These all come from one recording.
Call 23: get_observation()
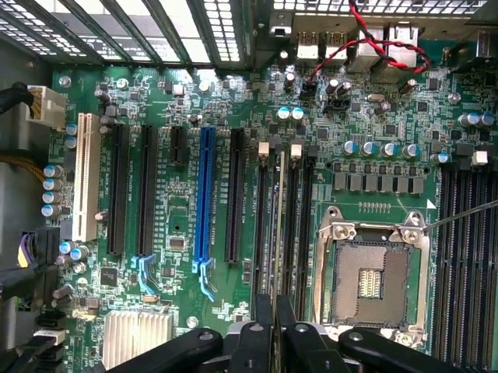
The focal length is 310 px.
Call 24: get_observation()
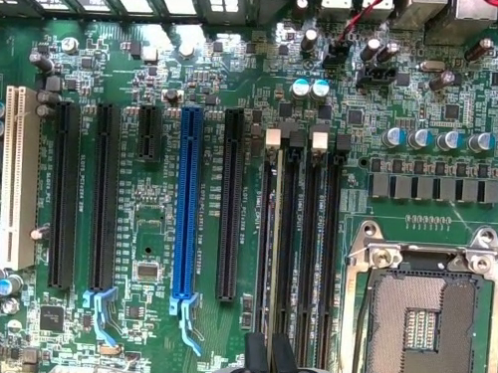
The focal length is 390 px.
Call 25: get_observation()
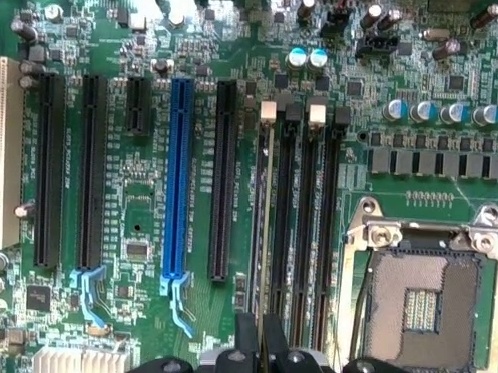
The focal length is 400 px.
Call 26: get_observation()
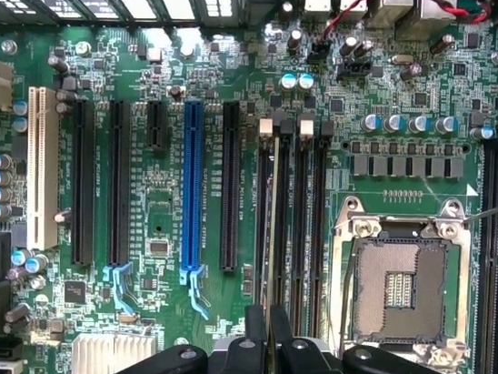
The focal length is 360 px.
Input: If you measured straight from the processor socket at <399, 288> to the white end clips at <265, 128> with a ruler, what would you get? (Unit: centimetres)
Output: 11.7
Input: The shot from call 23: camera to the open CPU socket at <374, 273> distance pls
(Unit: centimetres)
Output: 20.8
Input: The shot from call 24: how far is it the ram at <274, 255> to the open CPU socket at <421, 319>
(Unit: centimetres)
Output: 7.8
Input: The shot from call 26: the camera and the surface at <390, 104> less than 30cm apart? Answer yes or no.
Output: yes
